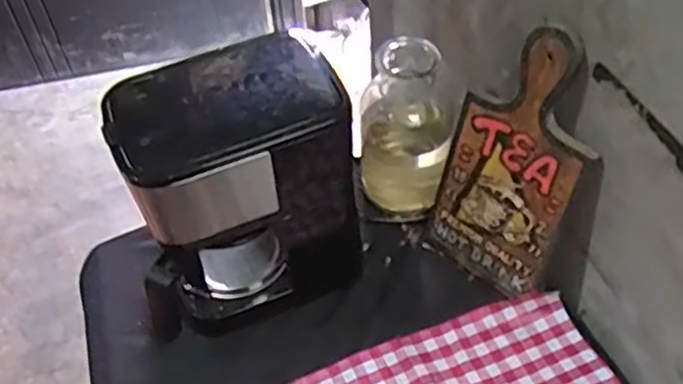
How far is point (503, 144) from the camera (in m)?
0.685
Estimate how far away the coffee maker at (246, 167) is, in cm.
70.0
